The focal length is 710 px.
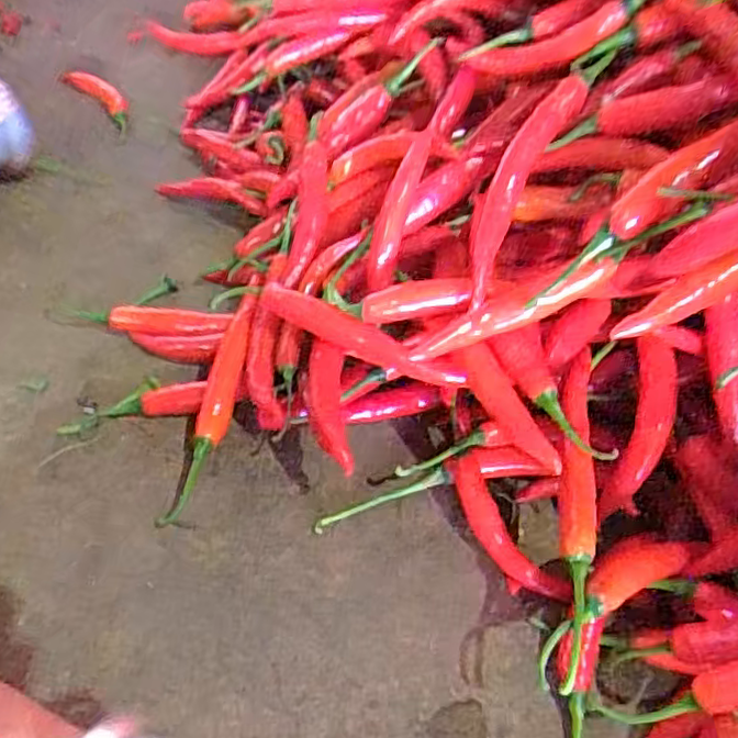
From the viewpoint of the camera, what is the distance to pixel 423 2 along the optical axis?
51.4 centimetres

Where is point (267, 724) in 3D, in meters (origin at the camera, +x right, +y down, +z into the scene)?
(-0.049, 0.173, 0.343)

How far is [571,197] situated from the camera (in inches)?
16.00

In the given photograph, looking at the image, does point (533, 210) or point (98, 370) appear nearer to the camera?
point (533, 210)

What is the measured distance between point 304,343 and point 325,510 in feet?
0.34

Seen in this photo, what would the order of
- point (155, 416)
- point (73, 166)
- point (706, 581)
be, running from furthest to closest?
point (73, 166)
point (155, 416)
point (706, 581)

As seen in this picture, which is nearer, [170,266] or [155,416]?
[155,416]

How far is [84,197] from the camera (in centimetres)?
62.7

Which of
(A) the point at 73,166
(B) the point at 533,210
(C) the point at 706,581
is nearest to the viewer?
(C) the point at 706,581

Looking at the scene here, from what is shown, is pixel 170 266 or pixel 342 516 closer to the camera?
pixel 342 516

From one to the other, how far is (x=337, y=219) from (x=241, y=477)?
0.587 ft

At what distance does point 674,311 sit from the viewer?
1.057ft

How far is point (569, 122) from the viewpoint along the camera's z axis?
1.336 feet

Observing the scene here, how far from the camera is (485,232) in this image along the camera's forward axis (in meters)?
0.39

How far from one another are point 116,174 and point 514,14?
0.37m

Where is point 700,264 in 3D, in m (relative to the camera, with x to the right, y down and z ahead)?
(0.150, -0.048, 0.320)

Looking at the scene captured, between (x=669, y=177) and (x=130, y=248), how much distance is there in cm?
41.9

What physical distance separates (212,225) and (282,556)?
31.4 cm

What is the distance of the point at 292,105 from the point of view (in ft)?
2.01

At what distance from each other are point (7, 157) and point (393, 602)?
1.534ft

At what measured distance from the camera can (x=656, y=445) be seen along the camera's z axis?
0.38 meters

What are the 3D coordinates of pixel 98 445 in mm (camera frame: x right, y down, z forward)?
(-171, 48, 447)

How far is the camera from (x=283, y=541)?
0.41 metres
